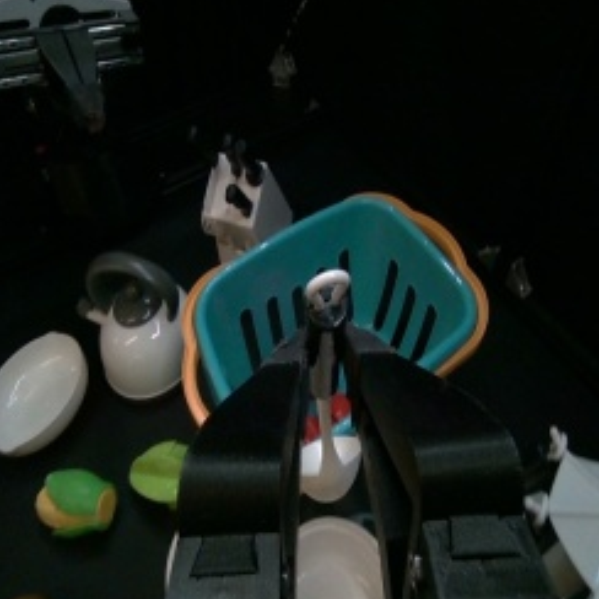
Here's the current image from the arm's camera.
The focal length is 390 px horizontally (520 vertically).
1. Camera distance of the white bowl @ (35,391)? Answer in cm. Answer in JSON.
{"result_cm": 47.2}
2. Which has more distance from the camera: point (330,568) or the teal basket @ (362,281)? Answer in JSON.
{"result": "teal basket @ (362,281)"}
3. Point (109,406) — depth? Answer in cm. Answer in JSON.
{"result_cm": 47.1}
